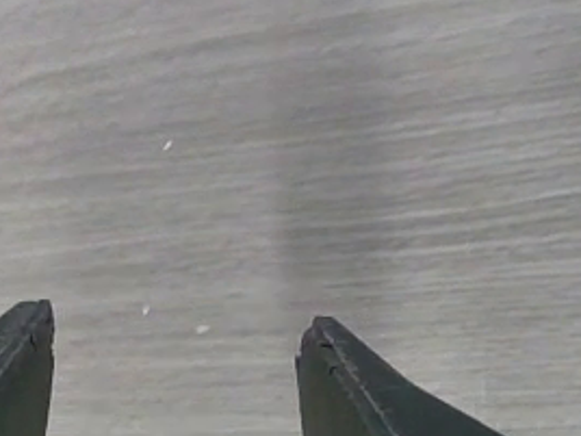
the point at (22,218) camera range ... 30.5 centimetres.
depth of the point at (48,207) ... 30.2 centimetres.
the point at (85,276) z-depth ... 29.8 centimetres.
